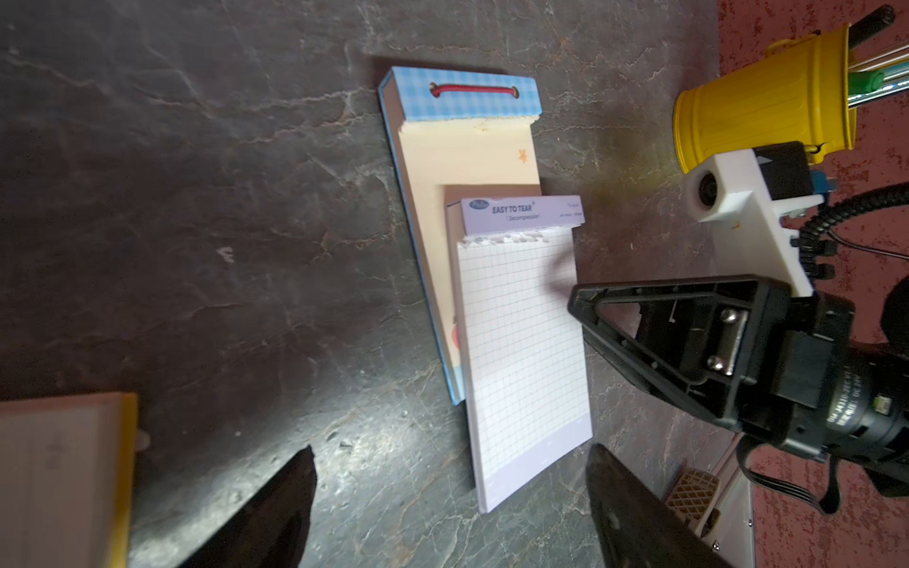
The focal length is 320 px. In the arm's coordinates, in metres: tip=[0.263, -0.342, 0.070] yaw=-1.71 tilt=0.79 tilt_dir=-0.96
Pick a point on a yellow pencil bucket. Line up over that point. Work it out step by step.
Yellow pencil bucket: pixel (778, 101)
Where the gripper would land: (373, 408)
Gap right in the image ≈ 0.326 m
Gap up in the image ≈ 0.202 m
Image right, in the arm's axes = (cos(yaw), sin(yaw)) = (cos(-1.71), sin(-1.71)) = (-0.139, -0.990)
Image up, in the arm's axes = (-sin(yaw), cos(yaw)) = (0.990, -0.139)
Move = gap right × image right + gap up × image up = 0.326 × (-0.139, -0.990) + 0.202 × (0.990, -0.139) = (0.155, -0.351) m
New position = tip + move = (0.263, -0.342) + (0.155, -0.351) = (0.418, -0.693) m
Distance to move = √(0.155² + (-0.351)²) = 0.384 m
Lined up to begin with (within 0.02 m)? 0.384 ≥ 0.02, so no
